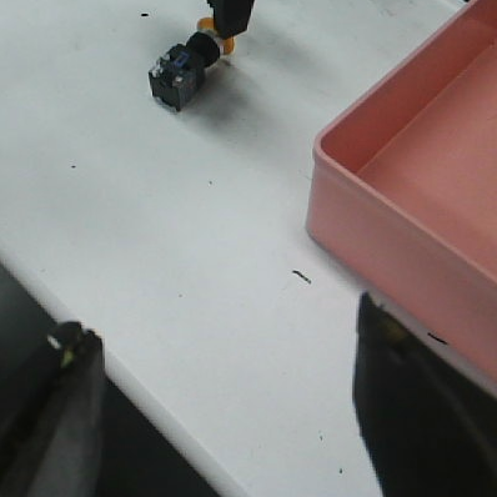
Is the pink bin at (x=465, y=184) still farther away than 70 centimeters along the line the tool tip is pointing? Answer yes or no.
no
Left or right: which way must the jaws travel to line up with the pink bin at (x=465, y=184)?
right
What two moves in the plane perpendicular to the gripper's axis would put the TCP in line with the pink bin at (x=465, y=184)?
18.9 centimeters to the right and 9.0 centimeters down
